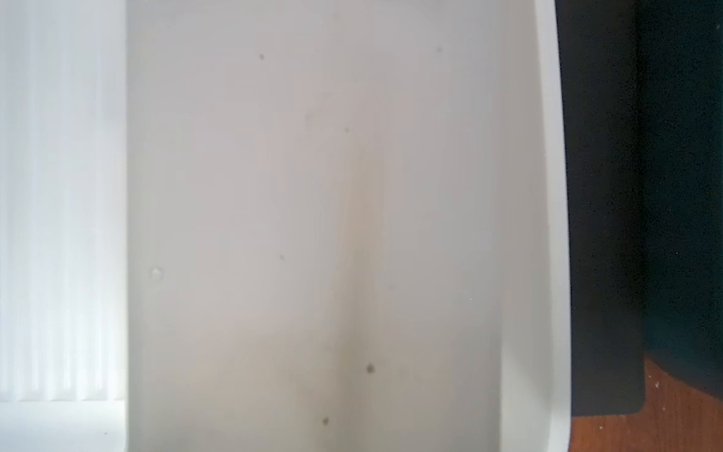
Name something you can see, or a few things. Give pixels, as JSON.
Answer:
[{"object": "frosted white pencil case", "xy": [313, 228]}]

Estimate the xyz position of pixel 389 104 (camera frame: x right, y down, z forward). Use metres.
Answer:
(0.005, -0.021, 0.080)

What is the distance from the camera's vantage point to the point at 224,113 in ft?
0.250

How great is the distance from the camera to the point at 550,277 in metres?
0.157

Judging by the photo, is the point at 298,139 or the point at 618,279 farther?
the point at 618,279

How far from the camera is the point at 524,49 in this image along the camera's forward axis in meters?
0.162

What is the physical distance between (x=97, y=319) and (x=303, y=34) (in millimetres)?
167

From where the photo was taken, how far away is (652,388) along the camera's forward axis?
0.816 feet

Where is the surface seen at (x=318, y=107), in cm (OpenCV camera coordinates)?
(-0.9, -2.1, 7.9)

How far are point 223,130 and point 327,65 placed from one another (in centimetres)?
2.3

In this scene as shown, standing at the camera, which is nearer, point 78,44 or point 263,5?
point 263,5

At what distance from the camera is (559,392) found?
156mm

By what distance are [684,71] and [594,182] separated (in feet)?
0.174

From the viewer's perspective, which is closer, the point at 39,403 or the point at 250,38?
the point at 250,38

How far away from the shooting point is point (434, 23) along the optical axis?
0.082 m

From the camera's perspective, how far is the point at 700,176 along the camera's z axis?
181mm

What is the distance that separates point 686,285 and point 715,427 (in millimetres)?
127

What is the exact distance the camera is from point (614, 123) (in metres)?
0.223
